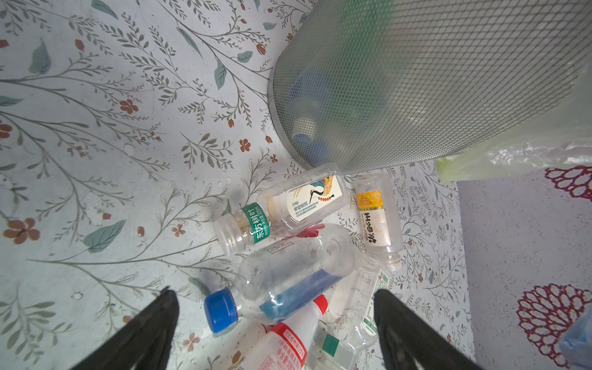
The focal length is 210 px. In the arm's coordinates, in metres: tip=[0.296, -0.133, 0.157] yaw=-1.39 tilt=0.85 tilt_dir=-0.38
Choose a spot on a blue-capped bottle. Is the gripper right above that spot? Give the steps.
Blue-capped bottle: pixel (286, 274)
Where the gripper would land: (201, 263)
Error right in the picture ≈ 0.067 m
Error up in the picture ≈ -0.007 m
Picture right, in the arm's axes = (cos(yaw), sin(yaw)) = (cos(-1.39), sin(-1.39)) = (0.180, -0.984)
Picture up, in the arm's axes = (-sin(yaw), cos(yaw)) = (0.984, 0.180)
Move = error right × picture right + error up × picture up = 0.067 × (0.180, -0.984) + (-0.007) × (0.984, 0.180) = (0.005, -0.067) m
Goal = tip + move = (0.296, -0.133) + (0.005, -0.067) = (0.301, -0.200) m
Distance to move = √(0.005² + (-0.067)²) = 0.067 m
Lined up (within 0.02 m)? 0.067 ≥ 0.02, so no
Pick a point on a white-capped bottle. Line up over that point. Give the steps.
White-capped bottle: pixel (294, 203)
Where the gripper would land: (201, 263)
Error right in the picture ≈ 0.081 m
Error up in the picture ≈ 0.058 m
Picture right, in the arm's axes = (cos(yaw), sin(yaw)) = (cos(-1.39), sin(-1.39)) = (0.180, -0.984)
Picture up, in the arm's axes = (-sin(yaw), cos(yaw)) = (0.984, 0.180)
Move = error right × picture right + error up × picture up = 0.081 × (0.180, -0.984) + 0.058 × (0.984, 0.180) = (0.072, -0.069) m
Goal = tip + move = (0.296, -0.133) + (0.072, -0.069) = (0.368, -0.202) m
Distance to move = √(0.072² + (-0.069)²) = 0.100 m
Lined up already (within 0.02 m)? 0.100 ≥ 0.02, so no
